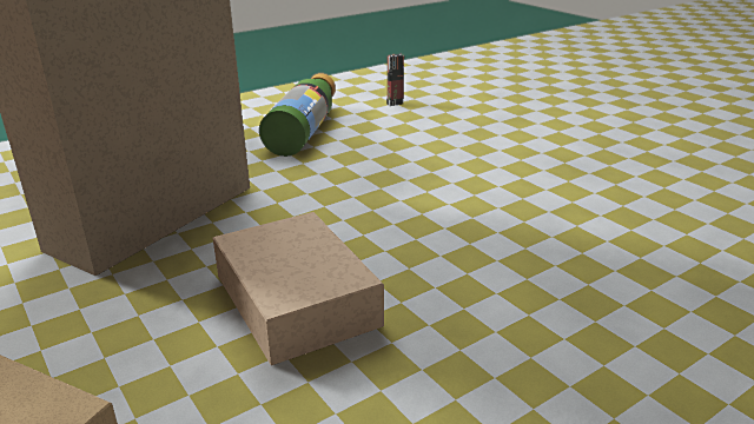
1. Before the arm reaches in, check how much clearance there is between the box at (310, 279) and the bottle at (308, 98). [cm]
15.9
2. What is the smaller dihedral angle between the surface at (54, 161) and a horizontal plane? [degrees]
90
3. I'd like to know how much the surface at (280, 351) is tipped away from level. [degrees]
90
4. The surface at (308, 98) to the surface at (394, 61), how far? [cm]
12.4
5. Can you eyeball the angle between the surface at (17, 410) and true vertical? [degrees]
90
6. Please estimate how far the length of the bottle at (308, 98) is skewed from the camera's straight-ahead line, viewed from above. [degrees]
11
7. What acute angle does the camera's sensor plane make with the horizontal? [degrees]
62
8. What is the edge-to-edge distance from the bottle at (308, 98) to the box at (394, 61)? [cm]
5.5
